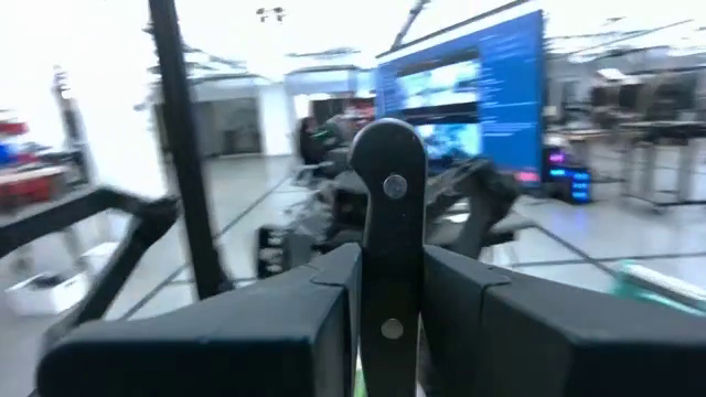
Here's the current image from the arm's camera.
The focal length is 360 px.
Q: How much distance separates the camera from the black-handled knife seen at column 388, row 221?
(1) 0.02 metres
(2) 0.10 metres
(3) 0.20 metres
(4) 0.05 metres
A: (2) 0.10 metres
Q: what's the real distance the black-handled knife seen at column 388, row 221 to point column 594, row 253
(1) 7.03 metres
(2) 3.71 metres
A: (2) 3.71 metres
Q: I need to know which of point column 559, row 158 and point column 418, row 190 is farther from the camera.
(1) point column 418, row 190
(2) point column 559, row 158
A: (2) point column 559, row 158
